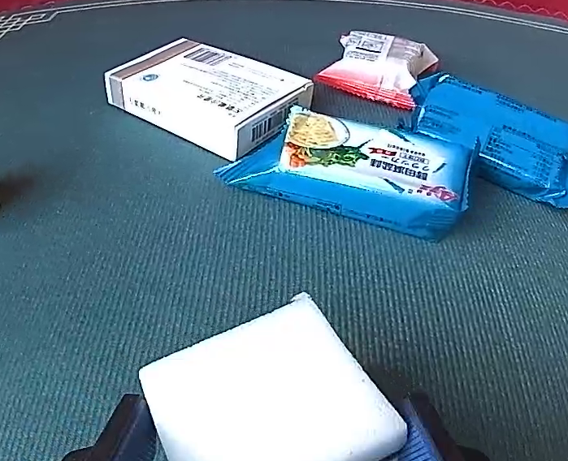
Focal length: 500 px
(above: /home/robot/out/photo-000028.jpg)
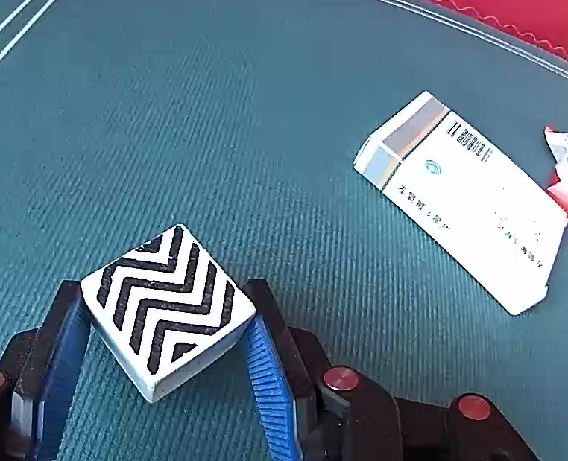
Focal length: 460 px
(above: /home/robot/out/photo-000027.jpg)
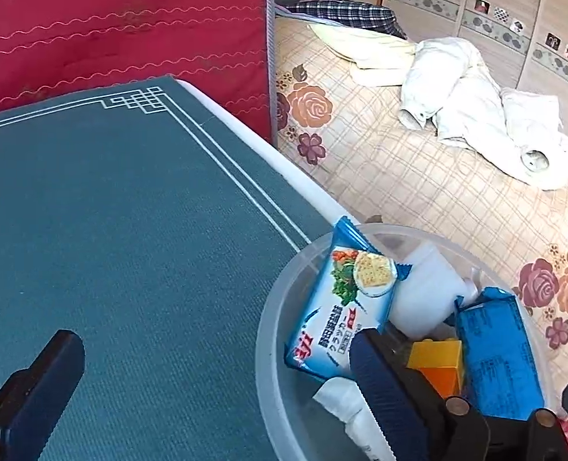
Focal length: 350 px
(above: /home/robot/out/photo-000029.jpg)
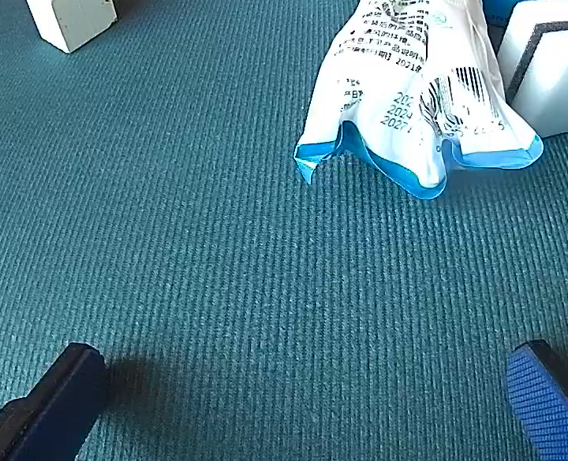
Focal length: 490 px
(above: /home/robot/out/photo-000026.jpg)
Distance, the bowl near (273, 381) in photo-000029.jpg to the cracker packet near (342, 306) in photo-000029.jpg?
around 59 mm
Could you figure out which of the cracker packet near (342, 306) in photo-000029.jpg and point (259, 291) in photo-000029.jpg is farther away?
point (259, 291) in photo-000029.jpg
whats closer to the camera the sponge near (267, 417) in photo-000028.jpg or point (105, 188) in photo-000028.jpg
the sponge near (267, 417) in photo-000028.jpg
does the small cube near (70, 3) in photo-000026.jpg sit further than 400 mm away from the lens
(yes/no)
no
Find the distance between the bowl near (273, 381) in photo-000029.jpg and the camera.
around 157 mm
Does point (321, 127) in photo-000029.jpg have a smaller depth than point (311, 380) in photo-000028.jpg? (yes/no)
no
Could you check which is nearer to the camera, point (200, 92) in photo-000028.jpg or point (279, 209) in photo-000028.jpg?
point (279, 209) in photo-000028.jpg
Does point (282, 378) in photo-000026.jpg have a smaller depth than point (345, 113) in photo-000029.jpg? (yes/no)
yes
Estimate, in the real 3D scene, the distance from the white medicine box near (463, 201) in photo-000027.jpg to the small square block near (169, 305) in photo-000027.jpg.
around 134 mm
